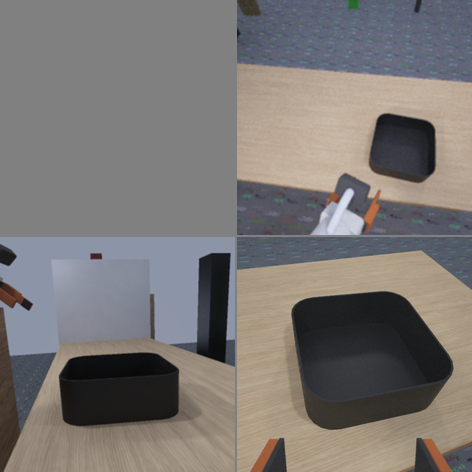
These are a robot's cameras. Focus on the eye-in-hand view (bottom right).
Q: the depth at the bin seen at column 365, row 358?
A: 431 millimetres
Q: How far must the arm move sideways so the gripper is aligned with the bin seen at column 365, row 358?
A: Right: 33 millimetres
